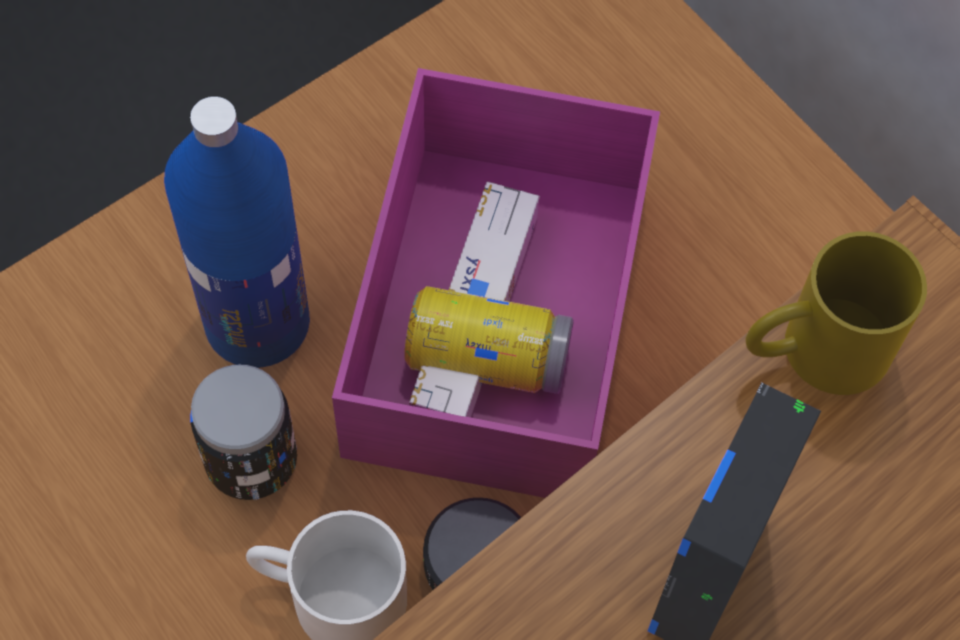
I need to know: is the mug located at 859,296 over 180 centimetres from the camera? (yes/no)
No
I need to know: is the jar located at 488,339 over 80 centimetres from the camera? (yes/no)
Yes
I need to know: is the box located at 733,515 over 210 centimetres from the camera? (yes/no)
No
